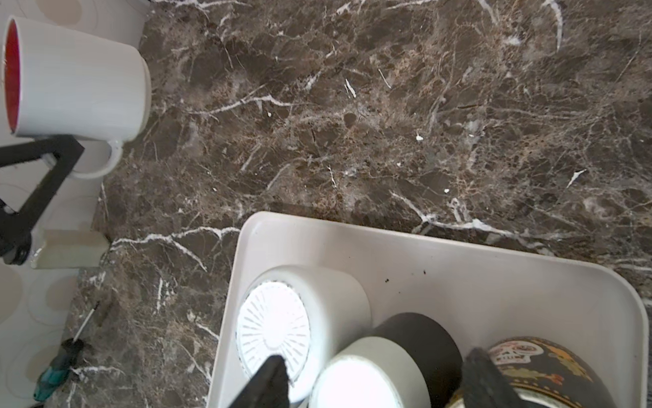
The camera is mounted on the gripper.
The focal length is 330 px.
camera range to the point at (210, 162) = 484 millimeters
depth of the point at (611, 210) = 218 millimeters
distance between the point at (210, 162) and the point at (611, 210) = 457 millimeters
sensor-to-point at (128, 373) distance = 516 millimeters
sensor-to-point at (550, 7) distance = 256 millimeters
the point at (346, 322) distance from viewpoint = 265 millimeters
